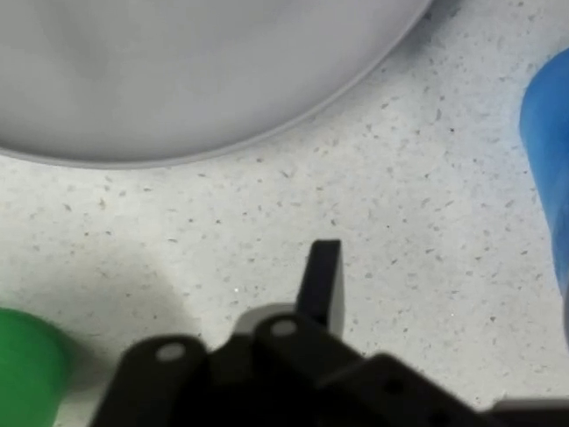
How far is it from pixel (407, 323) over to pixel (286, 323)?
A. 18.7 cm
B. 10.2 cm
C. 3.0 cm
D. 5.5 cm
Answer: A
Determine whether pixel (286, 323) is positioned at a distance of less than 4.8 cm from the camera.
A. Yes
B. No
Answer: B
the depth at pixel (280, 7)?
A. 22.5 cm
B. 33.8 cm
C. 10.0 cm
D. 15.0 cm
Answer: A
